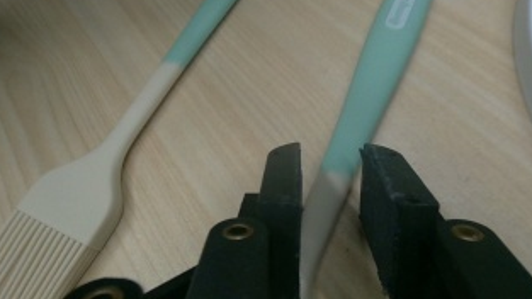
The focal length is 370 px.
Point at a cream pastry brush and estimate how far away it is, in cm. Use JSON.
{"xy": [56, 231], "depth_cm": 11.3}
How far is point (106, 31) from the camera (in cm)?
15.8
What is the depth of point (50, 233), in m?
0.113
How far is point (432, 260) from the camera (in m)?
0.069
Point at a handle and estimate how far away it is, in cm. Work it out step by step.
Position in the image: (400, 21)
Opposite edges: (361, 57), (402, 73)
Size in the image = sqrt((402 - 361)^2 + (73 - 57)^2) = 44 px
True size ≈ 1.6 cm
Depth = focal length * true size / size in the image = 370 * 1.6 / 44 = 13.5 cm
